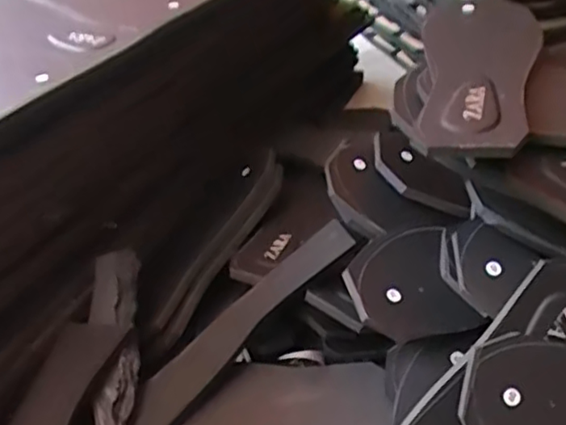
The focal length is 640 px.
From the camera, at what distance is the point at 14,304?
58.6 cm

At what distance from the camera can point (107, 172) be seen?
2.126 ft

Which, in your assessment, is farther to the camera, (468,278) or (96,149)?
(96,149)

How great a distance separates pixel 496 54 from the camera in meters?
0.512

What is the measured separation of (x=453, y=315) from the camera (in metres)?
0.482

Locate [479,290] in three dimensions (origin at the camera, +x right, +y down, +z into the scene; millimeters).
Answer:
(140, 56, 447)

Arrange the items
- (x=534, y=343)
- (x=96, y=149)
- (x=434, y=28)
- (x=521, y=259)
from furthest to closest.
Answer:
(x=96, y=149) > (x=434, y=28) > (x=521, y=259) > (x=534, y=343)

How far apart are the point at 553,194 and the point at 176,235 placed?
1.366 ft

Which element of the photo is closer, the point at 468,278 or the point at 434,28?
the point at 468,278

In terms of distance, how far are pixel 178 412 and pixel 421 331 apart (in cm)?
22.6

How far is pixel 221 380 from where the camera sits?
561mm

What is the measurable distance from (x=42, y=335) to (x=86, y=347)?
0.046 metres

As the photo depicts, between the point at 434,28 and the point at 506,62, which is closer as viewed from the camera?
the point at 506,62

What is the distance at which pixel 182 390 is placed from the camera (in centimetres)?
55.6

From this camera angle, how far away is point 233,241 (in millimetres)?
659

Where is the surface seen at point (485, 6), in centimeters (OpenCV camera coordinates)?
(18.7, -19.0, 58.9)

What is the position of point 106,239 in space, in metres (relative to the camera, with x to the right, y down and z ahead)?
(-0.184, 0.029, 0.671)

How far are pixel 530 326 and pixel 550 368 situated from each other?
0.029m

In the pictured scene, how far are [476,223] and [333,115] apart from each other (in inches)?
21.99

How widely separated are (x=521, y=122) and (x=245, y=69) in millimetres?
440

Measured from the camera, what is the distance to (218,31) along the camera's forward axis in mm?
717

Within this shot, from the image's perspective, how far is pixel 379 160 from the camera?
0.593 meters

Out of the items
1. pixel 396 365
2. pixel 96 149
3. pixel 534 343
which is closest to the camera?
pixel 534 343
